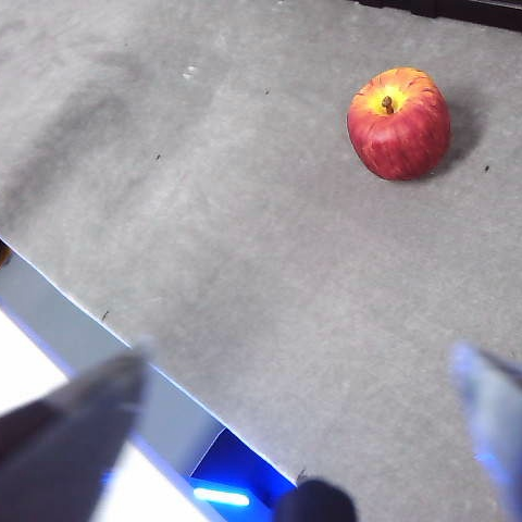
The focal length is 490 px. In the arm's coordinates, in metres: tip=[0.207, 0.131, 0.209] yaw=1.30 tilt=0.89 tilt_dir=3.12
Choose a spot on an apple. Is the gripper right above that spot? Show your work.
Apple: at (398, 120)
Going straight down, the gripper lands at: (398, 445)
Gap right in the image ≈ 0.025 m
Gap up in the image ≈ 0.189 m
Image right, in the arm's axes = (cos(yaw), sin(yaw)) = (cos(1.30), sin(1.30)) = (0.267, 0.964)
Image up, in the arm's axes = (-sin(yaw), cos(yaw)) = (-0.964, 0.267)
Move = gap right · image right + gap up · image up = 0.025 · (0.267, 0.964) + 0.189 · (-0.964, 0.267) = (-0.176, 0.075) m
Goal = tip + move = (0.207, 0.131) + (-0.176, 0.075) = (0.031, 0.206) m
Distance to move = √((-0.176)² + 0.075²) = 0.191 m
Lined up (within 0.02 m)? 0.191 ≥ 0.02, so no
